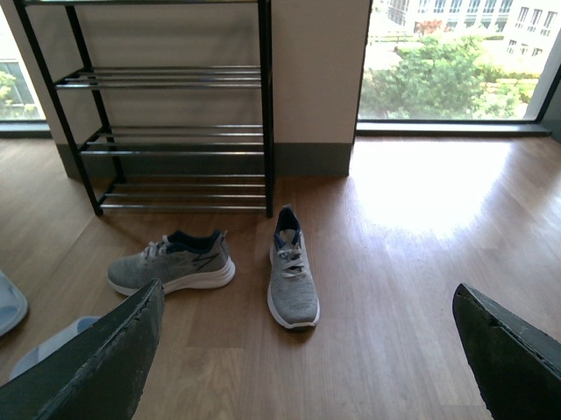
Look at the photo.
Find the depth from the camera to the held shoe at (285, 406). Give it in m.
I don't see any held shoe in this image.
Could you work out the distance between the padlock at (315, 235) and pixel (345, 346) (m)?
I can't answer that: there isn't a padlock in the photo.
